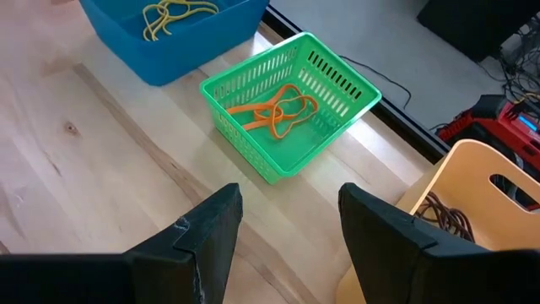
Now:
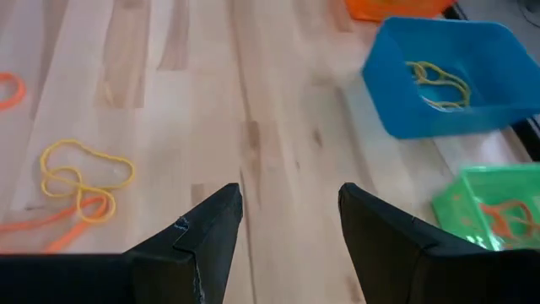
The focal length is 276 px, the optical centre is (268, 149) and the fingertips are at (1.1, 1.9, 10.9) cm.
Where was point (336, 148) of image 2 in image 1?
[99, 129]
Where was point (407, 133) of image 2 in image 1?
[168, 75]
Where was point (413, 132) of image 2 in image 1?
[173, 71]
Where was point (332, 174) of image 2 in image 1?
[108, 160]
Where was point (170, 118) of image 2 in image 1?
out of view
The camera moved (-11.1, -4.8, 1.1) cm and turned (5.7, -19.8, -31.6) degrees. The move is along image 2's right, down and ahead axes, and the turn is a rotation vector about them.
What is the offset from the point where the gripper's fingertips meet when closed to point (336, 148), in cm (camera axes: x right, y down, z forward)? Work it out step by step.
Same point in image 1: (99, 129)
Lens distortion: small
Without the rotation = (99, 129) rotated by (-5.7, 19.8, 31.6) degrees = (231, 106)
Disparity in x = 231 - 336 = -105 px
Pixels from centre = 231 - 268 = -37 px
Depth = (focal length × move right - pixels from centre × move ahead) / disparity = (276 × (-11.1) - (-37) × 1.1) / (-105) = (-3063.6 - (-40.7)) / (-105) = -3022.9 / (-105) = 28.8 cm
Right of the camera = (x - centre x) × depth / focal length = (336 - 268) × 28.8 / 276 = 7.1 cm
Down from the camera = (y - centre y) × depth / focal length = (148 - 149) × 28.8 / 276 = -0.1 cm
Offset = (right, down, depth) - fingertips = (7.1, -0.1, 28.8) - (1.1, 1.9, 10.9) = (6.0, -2.0, 17.9) cm
Between the fingers? no
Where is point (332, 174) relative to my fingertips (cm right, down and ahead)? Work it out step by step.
Same point in image 1: (108, 160)
Lens distortion: small
Without the rotation = (108, 160) rotated by (-5.7, 19.8, 31.6) degrees = (223, 132)
Disparity in x = 223 - 332 = -109 px
Pixels from centre = 223 - 268 = -45 px
Depth = (focal length × move right - pixels from centre × move ahead) / disparity = (276 × (-11.1) - (-45) × 1.1) / (-109) = (-3063.6 - (-49.5)) / (-109) = -3014.1 / (-109) = 27.7 cm
Right of the camera = (x - centre x) × depth / focal length = (332 - 268) × 27.7 / 276 = 6.4 cm
Down from the camera = (y - centre y) × depth / focal length = (174 - 149) × 27.7 / 276 = 2.5 cm
Offset = (right, down, depth) - fingertips = (6.4, 2.5, 27.7) - (1.1, 1.9, 10.9) = (5.3, 0.6, 16.8) cm
Between the fingers? no
